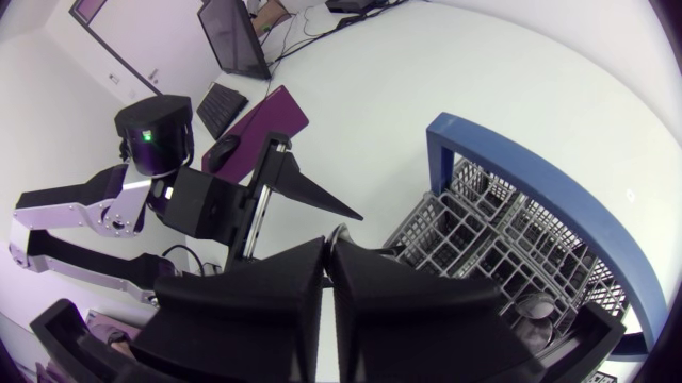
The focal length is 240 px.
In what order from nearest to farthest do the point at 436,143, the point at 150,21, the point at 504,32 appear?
the point at 436,143 → the point at 504,32 → the point at 150,21

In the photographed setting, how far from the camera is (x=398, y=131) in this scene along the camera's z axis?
390mm

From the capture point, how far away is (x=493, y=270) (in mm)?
134

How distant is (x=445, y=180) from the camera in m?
0.168

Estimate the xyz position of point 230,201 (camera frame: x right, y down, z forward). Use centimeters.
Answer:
(-7.9, 1.8, 17.9)

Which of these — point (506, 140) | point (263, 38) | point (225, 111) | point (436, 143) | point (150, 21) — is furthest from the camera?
point (150, 21)

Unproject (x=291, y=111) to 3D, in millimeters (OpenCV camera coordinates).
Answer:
(-96, -166, 569)

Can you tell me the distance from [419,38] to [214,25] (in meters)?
0.826

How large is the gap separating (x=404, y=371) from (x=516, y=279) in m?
0.162

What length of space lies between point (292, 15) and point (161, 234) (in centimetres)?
182.1

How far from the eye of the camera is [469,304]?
3.5 cm

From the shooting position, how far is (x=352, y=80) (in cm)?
52.3

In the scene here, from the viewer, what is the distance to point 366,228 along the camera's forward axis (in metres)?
0.335

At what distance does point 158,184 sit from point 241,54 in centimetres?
76.2

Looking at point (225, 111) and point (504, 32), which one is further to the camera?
point (225, 111)

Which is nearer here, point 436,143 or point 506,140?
point 506,140

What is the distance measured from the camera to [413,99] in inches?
16.07

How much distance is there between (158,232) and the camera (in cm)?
153.5

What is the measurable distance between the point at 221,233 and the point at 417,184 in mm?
262

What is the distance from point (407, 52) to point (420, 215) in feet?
1.473

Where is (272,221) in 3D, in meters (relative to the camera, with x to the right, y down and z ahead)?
(-0.106, 0.077, 0.426)

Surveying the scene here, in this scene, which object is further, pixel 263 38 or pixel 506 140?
pixel 263 38

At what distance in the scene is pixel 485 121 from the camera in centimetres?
31.6
